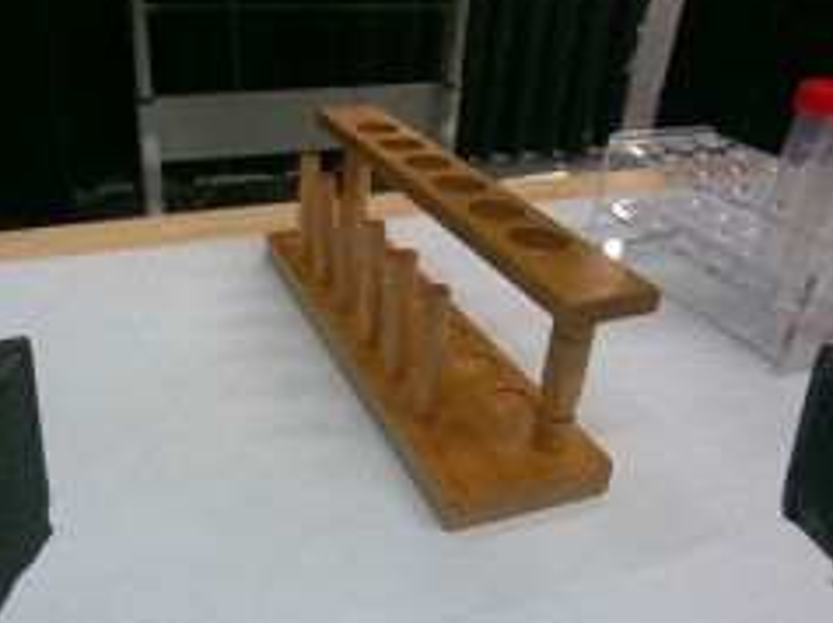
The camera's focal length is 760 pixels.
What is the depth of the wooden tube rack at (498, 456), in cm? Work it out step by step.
Actual size ≈ 10.4 cm
Edges: (381, 425), (525, 205)
Apparent size = √((525 − 381)² + (425 − 205)²) = 263 px
Depth = focal length × actual size / apparent size = 760 × 10.4 / 263 = 30.1 cm
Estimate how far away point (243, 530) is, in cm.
26.3
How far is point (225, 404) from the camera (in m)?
0.33
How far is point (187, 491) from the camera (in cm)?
27.8
